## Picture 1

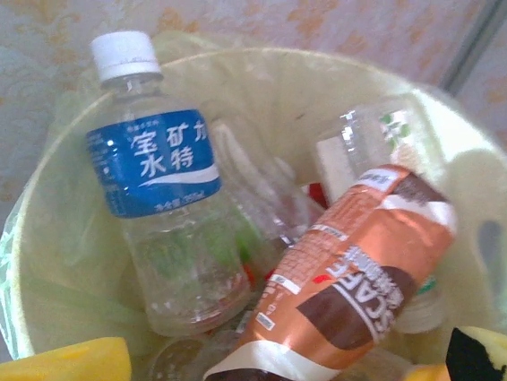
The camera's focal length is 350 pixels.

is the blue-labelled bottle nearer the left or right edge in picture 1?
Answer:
Left
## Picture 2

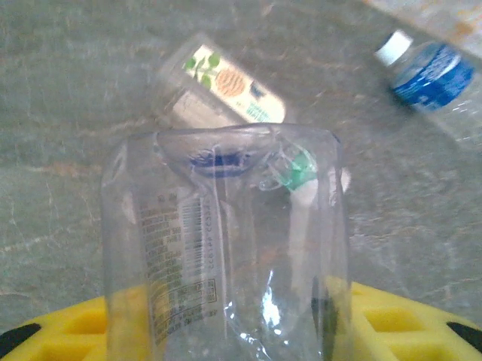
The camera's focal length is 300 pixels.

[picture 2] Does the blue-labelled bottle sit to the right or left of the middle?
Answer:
Right
